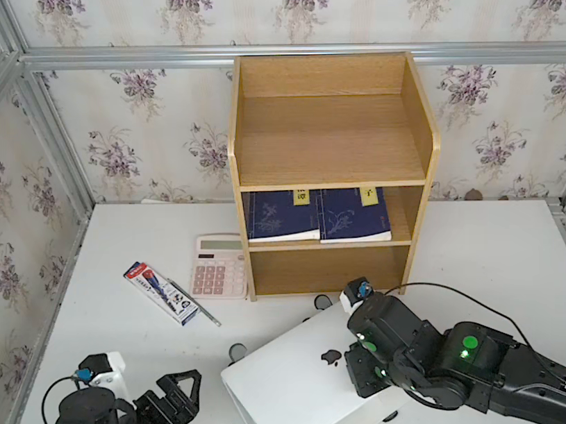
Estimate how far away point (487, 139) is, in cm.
115.6
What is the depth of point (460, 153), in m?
1.186
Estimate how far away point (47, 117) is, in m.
1.043
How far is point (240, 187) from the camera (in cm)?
80.4
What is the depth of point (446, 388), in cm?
50.6
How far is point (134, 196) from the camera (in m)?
1.251
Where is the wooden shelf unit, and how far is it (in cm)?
(364, 123), 91.5 cm
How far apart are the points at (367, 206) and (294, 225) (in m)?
0.144
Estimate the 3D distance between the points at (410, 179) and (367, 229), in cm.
14.3
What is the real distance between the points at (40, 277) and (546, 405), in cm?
99.8
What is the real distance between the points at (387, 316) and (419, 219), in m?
0.377
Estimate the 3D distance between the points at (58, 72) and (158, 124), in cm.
21.3
